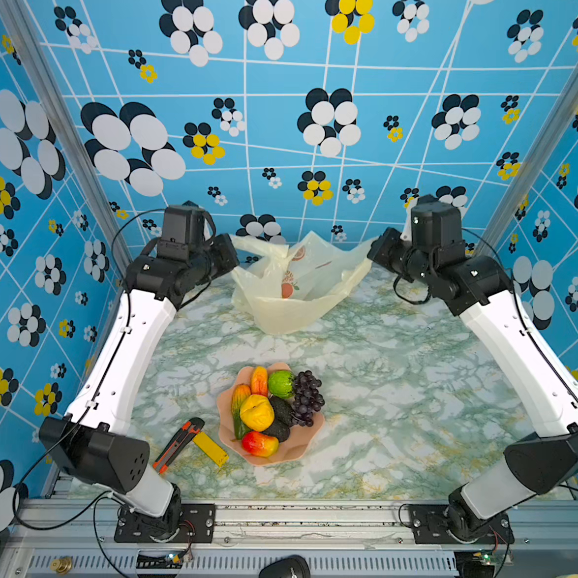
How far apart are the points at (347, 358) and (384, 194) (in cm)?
49.4
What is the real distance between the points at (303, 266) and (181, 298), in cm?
36.9
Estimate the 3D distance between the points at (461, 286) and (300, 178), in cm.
65.4
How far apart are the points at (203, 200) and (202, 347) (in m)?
0.436
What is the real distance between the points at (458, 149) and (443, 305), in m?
0.450
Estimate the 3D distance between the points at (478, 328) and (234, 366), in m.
0.665
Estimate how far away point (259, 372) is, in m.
0.887
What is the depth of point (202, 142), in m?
0.948
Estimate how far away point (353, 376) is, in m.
0.968
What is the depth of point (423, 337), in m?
1.056
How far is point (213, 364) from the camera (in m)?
1.001
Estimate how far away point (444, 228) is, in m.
0.508
